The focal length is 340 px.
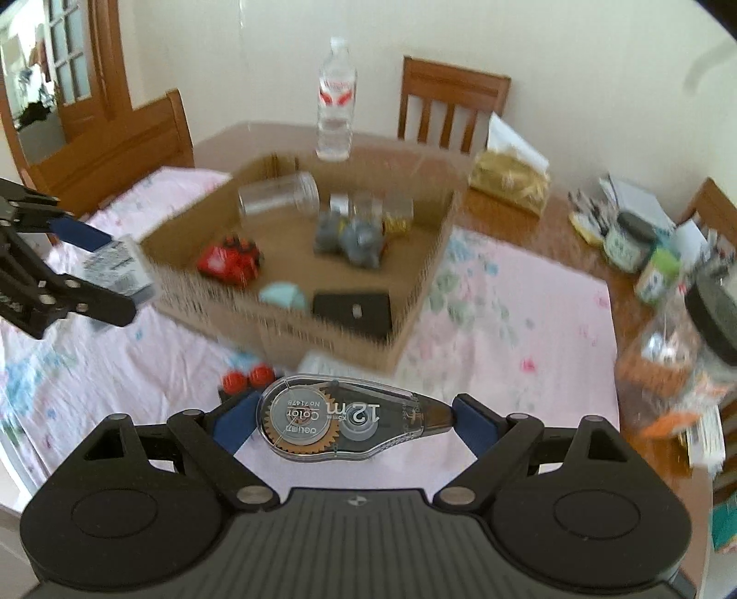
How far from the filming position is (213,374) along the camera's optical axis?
0.27 meters

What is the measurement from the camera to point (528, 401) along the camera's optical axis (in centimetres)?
26.5

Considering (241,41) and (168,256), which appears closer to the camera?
(168,256)

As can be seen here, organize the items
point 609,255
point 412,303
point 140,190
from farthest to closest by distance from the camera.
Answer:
point 140,190 → point 609,255 → point 412,303

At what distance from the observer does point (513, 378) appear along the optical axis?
28.0 centimetres

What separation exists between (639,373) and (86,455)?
399 mm

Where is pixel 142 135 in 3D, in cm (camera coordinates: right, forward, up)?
(-45.2, 53.7, 38.0)

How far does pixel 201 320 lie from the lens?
274 millimetres

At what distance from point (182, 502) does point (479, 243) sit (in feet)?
1.39

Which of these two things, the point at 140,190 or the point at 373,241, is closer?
the point at 373,241

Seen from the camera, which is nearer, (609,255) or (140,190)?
(609,255)

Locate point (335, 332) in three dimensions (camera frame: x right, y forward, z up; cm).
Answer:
(-1.4, 20.9, -1.0)

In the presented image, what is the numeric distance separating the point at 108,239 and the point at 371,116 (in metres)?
1.26

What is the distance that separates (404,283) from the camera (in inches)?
12.88

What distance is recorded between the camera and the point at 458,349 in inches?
11.77

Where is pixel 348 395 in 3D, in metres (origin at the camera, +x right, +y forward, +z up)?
(-0.004, 0.131, -0.030)

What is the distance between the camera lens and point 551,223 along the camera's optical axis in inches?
18.50

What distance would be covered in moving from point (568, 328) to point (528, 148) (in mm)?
270

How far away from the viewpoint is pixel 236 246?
1.030 ft

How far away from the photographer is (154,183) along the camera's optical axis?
19.63 inches

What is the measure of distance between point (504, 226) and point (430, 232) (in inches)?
5.23

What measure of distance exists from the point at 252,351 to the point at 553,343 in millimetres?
288

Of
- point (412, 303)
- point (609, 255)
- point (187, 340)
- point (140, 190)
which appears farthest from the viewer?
point (140, 190)
